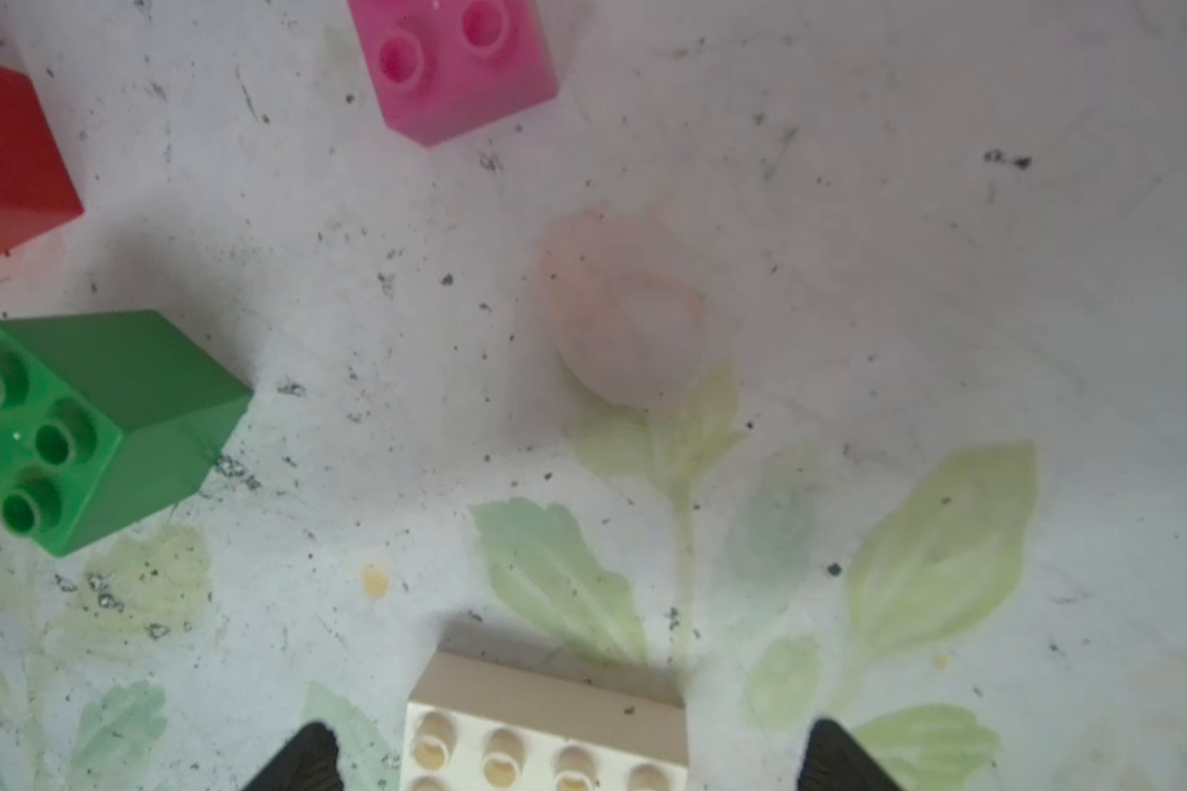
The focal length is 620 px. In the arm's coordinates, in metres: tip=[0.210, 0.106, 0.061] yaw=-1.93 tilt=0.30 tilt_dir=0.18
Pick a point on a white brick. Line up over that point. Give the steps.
White brick: pixel (542, 786)
Going straight down, the gripper lands at: (607, 575)
Gap right in the picture: about -0.013 m
Gap up in the picture: about -0.040 m
Picture right, in the arm's axes = (cos(yaw), sin(yaw)) = (cos(-1.93), sin(-1.93)) = (-0.352, -0.936)
Picture up, in the arm's axes = (-sin(yaw), cos(yaw)) = (0.936, -0.352)
Move = gap right * picture right + gap up * picture up = -0.013 * (-0.352, -0.936) + (-0.040) * (0.936, -0.352) = (-0.033, 0.026) m
New position = tip + move = (0.210, 0.106) + (-0.033, 0.026) = (0.177, 0.132) m
Distance to move = sqrt((-0.033)^2 + 0.026^2) = 0.042 m
Lined up already (within 0.02 m)? 0.042 >= 0.02, so no
